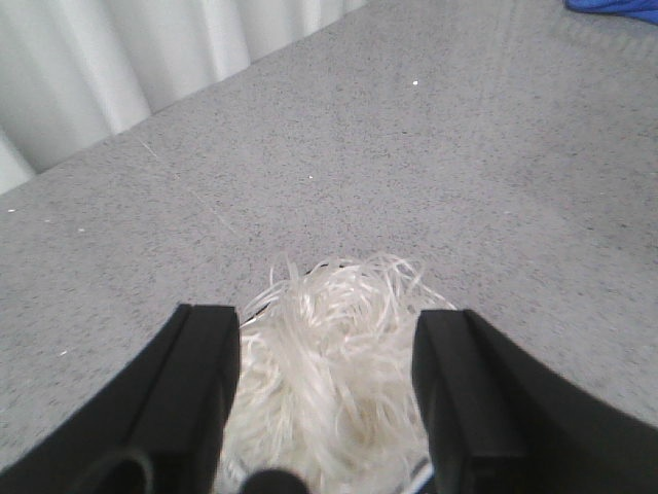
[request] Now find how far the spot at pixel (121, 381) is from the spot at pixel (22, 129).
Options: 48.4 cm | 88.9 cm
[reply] 48.4 cm
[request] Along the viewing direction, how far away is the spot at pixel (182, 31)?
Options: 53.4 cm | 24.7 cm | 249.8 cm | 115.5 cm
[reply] 53.4 cm
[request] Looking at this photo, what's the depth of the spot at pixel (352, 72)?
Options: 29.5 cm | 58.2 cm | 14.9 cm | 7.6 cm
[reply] 58.2 cm
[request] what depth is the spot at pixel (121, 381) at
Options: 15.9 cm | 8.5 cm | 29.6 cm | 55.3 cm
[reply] 8.5 cm
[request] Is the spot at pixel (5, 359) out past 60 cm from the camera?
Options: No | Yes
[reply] No
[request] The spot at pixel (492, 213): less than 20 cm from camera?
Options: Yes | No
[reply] No
